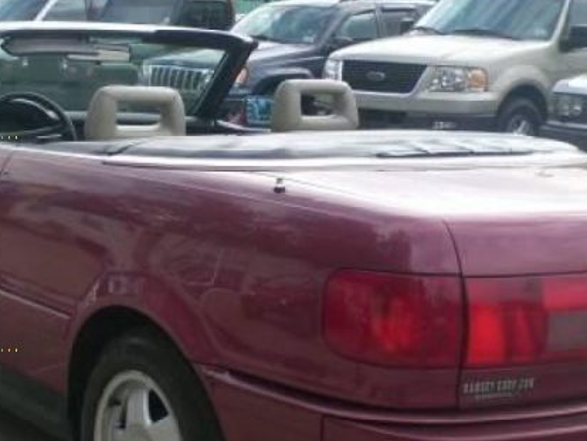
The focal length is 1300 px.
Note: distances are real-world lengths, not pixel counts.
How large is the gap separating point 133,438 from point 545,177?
1.38 metres

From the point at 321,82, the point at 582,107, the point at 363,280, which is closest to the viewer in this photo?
the point at 363,280

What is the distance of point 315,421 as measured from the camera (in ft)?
9.79

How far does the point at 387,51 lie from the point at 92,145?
815 centimetres

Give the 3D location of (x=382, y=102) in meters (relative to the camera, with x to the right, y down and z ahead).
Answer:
(0.81, -1.07, 11.89)

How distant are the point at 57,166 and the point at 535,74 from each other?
861 cm

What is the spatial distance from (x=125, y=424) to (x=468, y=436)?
48.0 inches

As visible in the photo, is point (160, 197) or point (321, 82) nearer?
point (160, 197)

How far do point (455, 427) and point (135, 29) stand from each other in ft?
9.14

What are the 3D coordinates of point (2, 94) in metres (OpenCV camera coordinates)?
(-1.16, -0.50, 5.19)

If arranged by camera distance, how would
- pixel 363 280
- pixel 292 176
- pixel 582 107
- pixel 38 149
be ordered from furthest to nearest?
1. pixel 582 107
2. pixel 38 149
3. pixel 292 176
4. pixel 363 280

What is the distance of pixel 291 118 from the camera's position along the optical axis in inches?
194

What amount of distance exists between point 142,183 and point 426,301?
1073 millimetres

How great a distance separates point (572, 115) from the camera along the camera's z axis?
1085cm

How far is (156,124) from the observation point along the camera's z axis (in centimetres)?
487

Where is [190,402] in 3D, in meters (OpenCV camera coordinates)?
(-0.27, 0.47, 3.37)

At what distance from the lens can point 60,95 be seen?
530 cm

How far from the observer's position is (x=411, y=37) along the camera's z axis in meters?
12.8

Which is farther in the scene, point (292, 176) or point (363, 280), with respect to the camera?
point (292, 176)

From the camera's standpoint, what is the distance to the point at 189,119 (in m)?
5.44

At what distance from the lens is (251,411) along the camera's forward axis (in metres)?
3.14

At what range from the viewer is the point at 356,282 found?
297 centimetres

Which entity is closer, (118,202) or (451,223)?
(451,223)
